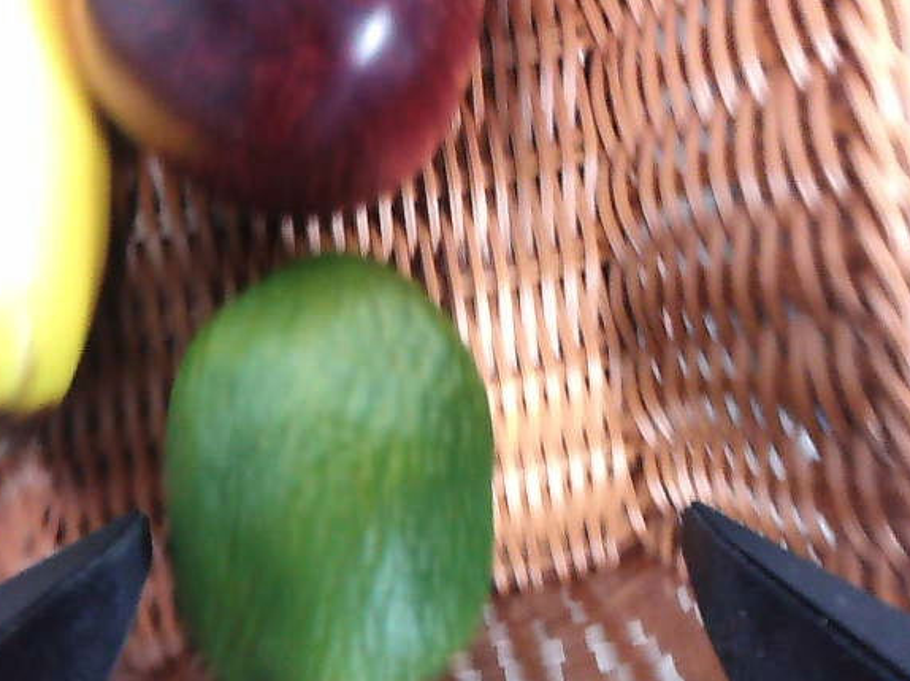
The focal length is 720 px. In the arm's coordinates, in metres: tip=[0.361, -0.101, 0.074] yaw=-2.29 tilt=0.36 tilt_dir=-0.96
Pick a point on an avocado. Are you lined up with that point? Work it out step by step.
Avocado: at (328, 488)
Spot straight below the gripper: (424, 526)
Offset right in the image ≈ -0.015 m
Offset up in the image ≈ 0.009 m
Image right, in the arm's axes = (cos(yaw), sin(yaw)) = (cos(-2.29), sin(-2.29)) = (-0.659, -0.752)
Image up, in the arm's axes = (-sin(yaw), cos(yaw)) = (0.752, -0.659)
Move = offset right × image right + offset up × image up = -0.015 × (-0.659, -0.752) + 0.009 × (0.752, -0.659) = (0.017, 0.005) m
Goal = tip + move = (0.361, -0.101) + (0.017, 0.005) = (0.378, -0.096) m
Length of the move = √(0.017² + 0.005²) = 0.018 m
Lined up (within 0.02 m)? 0.018 < 0.02, so yes
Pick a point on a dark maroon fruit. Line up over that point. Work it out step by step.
Dark maroon fruit: at (282, 67)
Spot straight below the gripper: (424, 526)
Offset right in the image ≈ -0.022 m
Offset up in the image ≈ 0.070 m
Image right, in the arm's axes = (cos(yaw), sin(yaw)) = (cos(-2.29), sin(-2.29)) = (-0.659, -0.752)
Image up, in the arm's axes = (-sin(yaw), cos(yaw)) = (0.752, -0.659)
Move = offset right × image right + offset up × image up = -0.022 × (-0.659, -0.752) + 0.070 × (0.752, -0.659) = (0.067, -0.030) m
Goal = tip + move = (0.361, -0.101) + (0.067, -0.030) = (0.428, -0.131) m
Length of the move = √(0.067² + (-0.030)²) = 0.073 m
Already lined up (within 0.02 m)? 0.073 ≥ 0.02, so no
